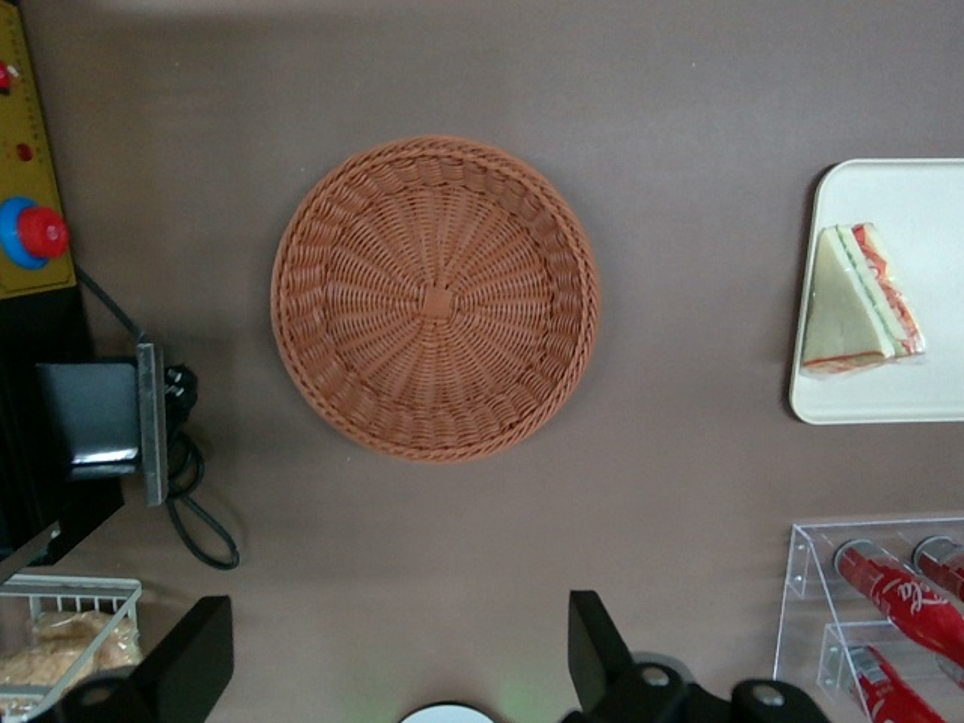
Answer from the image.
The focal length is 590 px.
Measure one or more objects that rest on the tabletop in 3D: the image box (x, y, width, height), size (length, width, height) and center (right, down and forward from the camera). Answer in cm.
1. round brown wicker basket: [271, 137, 328, 325], [28.6, 28.1, 5.7], [-4.3, -5.5, 55.1] cm

